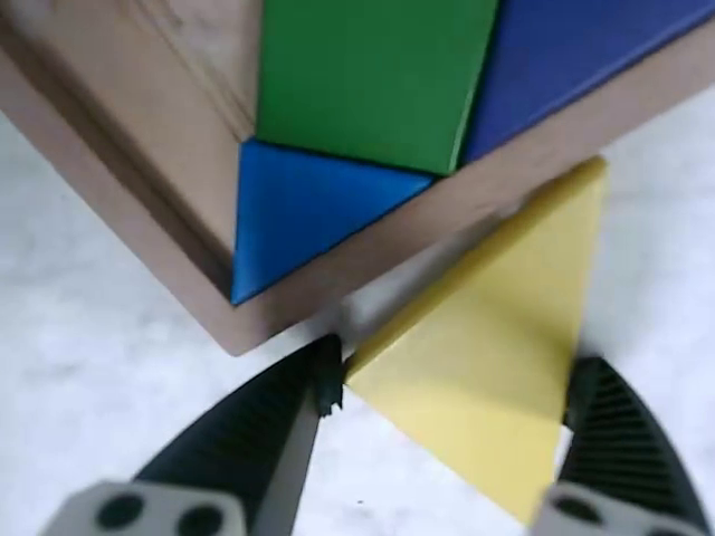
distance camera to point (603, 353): 11.0 cm
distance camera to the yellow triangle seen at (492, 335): 10.1 cm
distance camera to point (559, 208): 8.7 cm
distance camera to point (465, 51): 7.4 cm
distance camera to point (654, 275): 10.0 cm
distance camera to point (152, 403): 12.8 cm
